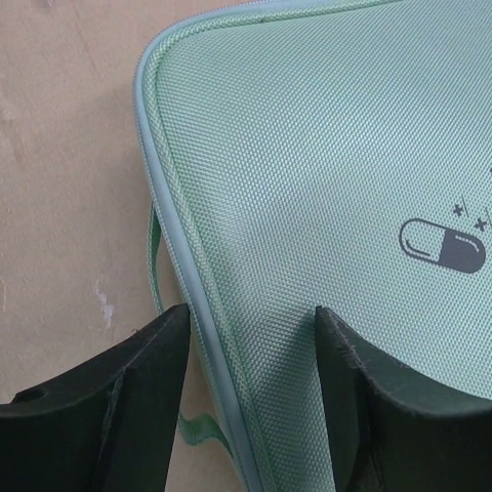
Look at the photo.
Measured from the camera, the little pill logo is 0.16 m away.
